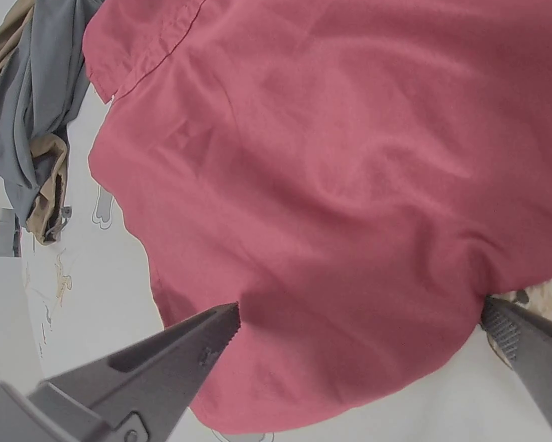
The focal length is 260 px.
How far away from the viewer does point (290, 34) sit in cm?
9.4

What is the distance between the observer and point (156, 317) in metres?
0.156

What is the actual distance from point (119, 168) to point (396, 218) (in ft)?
0.550

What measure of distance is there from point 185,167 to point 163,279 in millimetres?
62

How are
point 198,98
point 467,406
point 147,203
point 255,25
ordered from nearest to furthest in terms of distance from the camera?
point 467,406 → point 255,25 → point 198,98 → point 147,203

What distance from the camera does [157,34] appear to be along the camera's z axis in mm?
156

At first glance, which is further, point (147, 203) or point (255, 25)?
point (147, 203)

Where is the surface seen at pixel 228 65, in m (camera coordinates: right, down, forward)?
(-0.026, -0.071, 0.113)

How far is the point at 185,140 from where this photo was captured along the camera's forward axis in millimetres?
125

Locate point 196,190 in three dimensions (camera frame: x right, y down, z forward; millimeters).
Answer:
(-36, -13, 120)

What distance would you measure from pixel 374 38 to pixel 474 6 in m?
0.039

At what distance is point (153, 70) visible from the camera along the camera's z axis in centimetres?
15.2

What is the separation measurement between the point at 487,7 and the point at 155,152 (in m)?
0.163

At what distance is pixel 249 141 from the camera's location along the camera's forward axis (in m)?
0.110

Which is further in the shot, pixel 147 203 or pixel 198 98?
pixel 147 203

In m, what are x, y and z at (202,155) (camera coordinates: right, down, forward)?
(-0.034, -0.029, 0.119)

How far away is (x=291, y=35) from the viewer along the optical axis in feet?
0.307

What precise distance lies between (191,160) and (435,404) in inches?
5.34

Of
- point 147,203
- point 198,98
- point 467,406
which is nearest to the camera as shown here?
point 467,406

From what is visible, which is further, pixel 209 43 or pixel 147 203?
pixel 147 203

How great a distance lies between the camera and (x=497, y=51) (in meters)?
0.052

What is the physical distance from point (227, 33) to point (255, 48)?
0.088ft

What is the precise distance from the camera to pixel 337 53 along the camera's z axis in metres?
0.082
